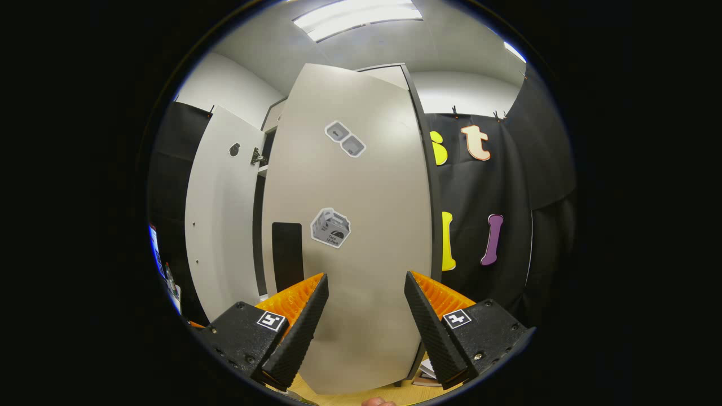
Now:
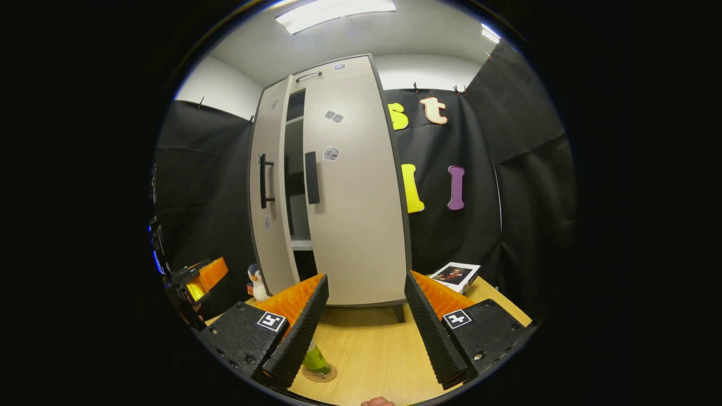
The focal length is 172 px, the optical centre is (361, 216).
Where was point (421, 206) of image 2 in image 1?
[452, 265]
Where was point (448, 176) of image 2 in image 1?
[486, 227]
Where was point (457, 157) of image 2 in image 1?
[497, 201]
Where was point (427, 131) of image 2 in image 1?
[468, 168]
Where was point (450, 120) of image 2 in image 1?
[492, 156]
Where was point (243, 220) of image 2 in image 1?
hidden
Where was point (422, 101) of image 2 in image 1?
[463, 130]
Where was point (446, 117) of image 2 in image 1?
[489, 152]
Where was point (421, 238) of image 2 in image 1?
hidden
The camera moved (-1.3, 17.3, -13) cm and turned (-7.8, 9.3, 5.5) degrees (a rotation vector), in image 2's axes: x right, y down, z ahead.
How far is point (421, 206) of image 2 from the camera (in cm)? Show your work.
Same point in image 1: (452, 265)
Lens distortion: too large to triangulate
Estimated depth ≈ 88.8 cm
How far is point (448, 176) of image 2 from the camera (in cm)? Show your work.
Same point in image 1: (486, 227)
Lens distortion: too large to triangulate
Estimated depth ≈ 85.9 cm
